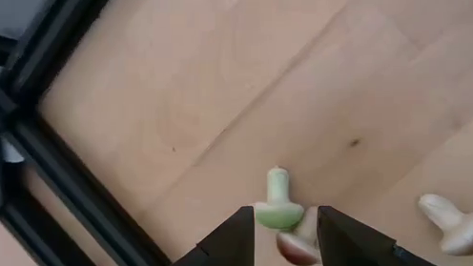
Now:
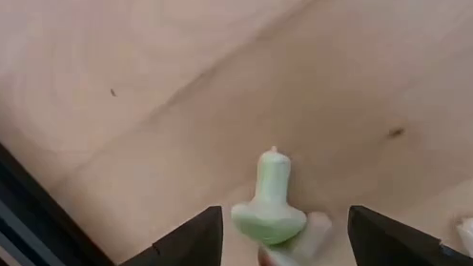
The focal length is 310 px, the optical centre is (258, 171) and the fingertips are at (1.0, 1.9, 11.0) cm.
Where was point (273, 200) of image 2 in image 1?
[278, 198]
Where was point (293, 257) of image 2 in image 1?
[297, 237]
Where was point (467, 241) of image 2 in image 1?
[426, 211]
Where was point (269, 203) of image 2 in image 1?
[275, 200]
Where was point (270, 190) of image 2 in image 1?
[277, 193]
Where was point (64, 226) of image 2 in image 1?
[146, 241]
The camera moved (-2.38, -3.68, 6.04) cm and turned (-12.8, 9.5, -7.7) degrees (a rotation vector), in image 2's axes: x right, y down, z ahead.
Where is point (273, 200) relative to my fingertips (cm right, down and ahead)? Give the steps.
In image 1: (278, 198)
Lens distortion: small
Corrected for the turn = (278, 198) rotated by (12.8, -9.5, 7.7) degrees = (227, 127)
Shift in y = 127 - 200 = -73 px
Pixels from centre = 127 - 171 = -44 px
Depth = (focal length · move down - pixels from centre · move ahead) / shift = (310 · (-3.68) - (-44) · 6.04) / (-73) = (-1140.8 - (-265.76)) / (-73) = -875.04 / (-73) = 12.0 cm
Right of the camera = (x - centre x) · depth / focal length = (273 - 258) · 12.0 / 310 = 0.6 cm
Down from the camera = (y - centre y) · depth / focal length = (200 - 171) · 12.0 / 310 = 1.1 cm
From the fingertips = (right, down, depth) - fingertips = (0.6, 1.1, 12.0) - (1.0, 1.9, 11.0) = (-0.4, -0.8, 1.0) cm
Between the fingers? maybe
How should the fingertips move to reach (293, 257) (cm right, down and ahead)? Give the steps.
In image 1: (297, 237)
Lens distortion: small
Corrected for the turn = (297, 237) rotated by (12.8, -9.5, 7.7) degrees = (241, 168)
Shift in y = 168 - 257 = -89 px
Pixels from centre = 168 - 171 = -3 px
Depth = (focal length · move down - pixels from centre · move ahead) / shift = (310 · (-3.68) - (-3) · 6.04) / (-89) = (-1140.8 - (-18.12)) / (-89) = -1122.68 / (-89) = 12.6 cm
Right of the camera = (x - centre x) · depth / focal length = (293 - 258) · 12.6 / 310 = 1.4 cm
Down from the camera = (y - centre y) · depth / focal length = (257 - 171) · 12.6 / 310 = 3.5 cm
From the fingertips = (right, down, depth) - fingertips = (1.4, 3.5, 12.6) - (1.0, 1.9, 11.0) = (0.4, 1.6, 1.6) cm
Between the fingers? no
